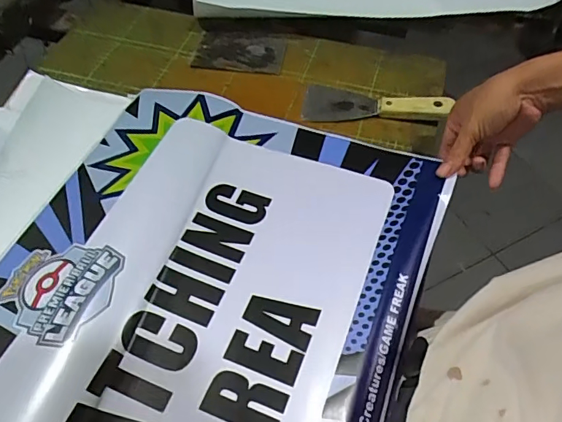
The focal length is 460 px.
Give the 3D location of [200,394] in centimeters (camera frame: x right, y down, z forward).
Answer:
(-7.0, 16.1, 40.6)

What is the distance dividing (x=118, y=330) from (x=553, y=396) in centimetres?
34.5

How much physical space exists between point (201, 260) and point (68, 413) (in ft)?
0.58

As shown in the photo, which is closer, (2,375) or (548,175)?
(2,375)

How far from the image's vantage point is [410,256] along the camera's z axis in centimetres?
46.6

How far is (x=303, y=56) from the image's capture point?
0.69m

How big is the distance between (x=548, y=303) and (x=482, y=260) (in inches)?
55.78

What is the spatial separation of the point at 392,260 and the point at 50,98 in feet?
1.52

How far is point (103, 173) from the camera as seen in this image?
0.53 metres

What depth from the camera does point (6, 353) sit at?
410 millimetres

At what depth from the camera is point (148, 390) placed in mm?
405

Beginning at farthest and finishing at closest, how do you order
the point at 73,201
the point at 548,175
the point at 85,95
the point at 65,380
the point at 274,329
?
the point at 548,175
the point at 85,95
the point at 73,201
the point at 274,329
the point at 65,380

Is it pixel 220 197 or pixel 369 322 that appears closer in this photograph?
pixel 369 322

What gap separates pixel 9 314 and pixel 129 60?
1.420 ft

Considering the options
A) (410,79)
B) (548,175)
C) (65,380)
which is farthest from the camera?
(548,175)

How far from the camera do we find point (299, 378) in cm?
41.4

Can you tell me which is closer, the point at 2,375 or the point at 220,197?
the point at 2,375

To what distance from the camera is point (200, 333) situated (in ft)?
1.44

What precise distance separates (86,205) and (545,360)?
45.0cm

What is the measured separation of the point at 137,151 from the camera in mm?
548

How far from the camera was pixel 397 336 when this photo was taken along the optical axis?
0.42 m

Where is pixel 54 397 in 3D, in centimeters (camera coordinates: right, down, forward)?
(-18.7, 15.4, 38.1)

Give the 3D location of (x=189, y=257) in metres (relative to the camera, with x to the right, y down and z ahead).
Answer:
(-0.095, 0.048, 0.480)
